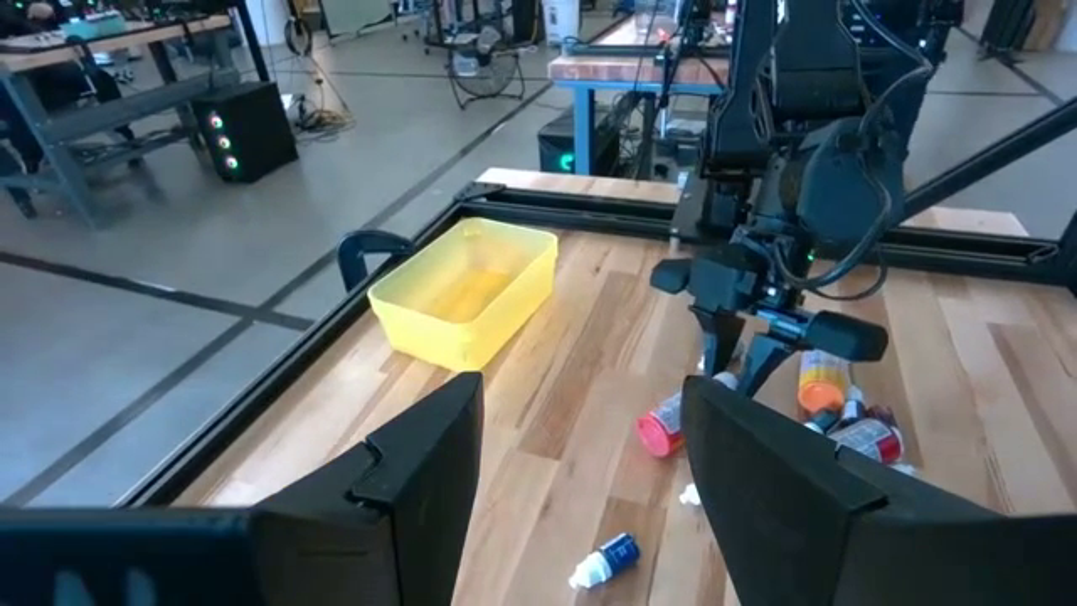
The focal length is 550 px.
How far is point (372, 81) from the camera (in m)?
5.020
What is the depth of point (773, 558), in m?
0.074
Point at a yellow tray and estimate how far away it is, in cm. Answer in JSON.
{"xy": [455, 302], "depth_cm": 63.0}
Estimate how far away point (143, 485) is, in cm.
41.3
